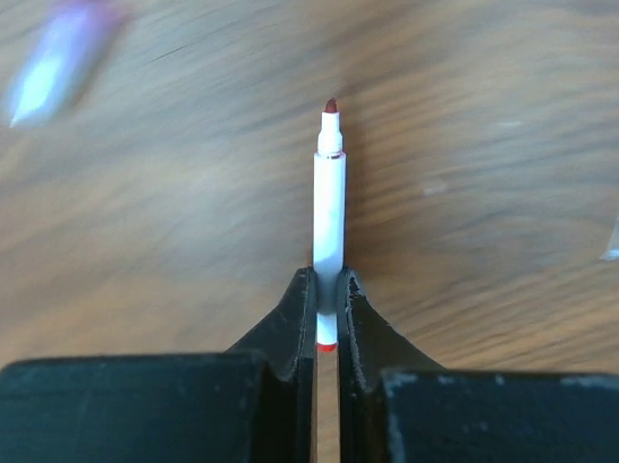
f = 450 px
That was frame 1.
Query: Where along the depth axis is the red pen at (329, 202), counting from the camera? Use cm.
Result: 11.7
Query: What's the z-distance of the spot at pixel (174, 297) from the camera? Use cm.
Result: 17.4
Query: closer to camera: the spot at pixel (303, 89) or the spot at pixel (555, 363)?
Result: spot at pixel (303, 89)
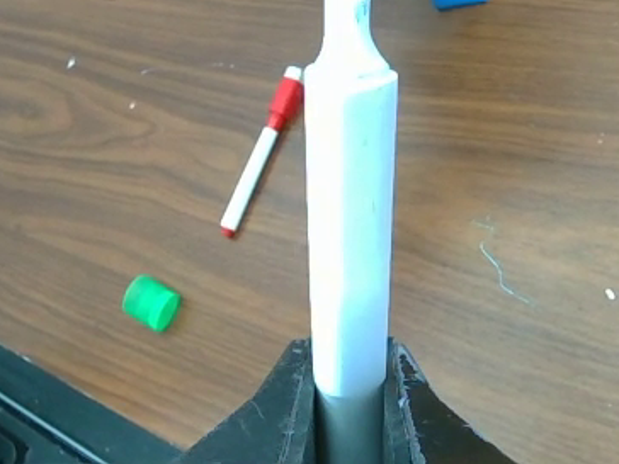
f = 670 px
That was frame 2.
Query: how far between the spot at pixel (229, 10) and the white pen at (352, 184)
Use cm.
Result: 41.5
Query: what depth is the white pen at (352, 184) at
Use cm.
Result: 9.6
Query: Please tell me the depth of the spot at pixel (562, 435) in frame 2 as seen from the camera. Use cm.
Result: 29.2
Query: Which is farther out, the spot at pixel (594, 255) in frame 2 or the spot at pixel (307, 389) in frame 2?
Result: spot at pixel (594, 255) in frame 2
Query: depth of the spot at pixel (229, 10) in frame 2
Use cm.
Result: 47.9
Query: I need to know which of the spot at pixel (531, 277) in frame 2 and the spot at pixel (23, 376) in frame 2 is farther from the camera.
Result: spot at pixel (23, 376) in frame 2
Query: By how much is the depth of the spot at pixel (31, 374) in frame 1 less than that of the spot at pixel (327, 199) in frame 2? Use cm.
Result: 6.3
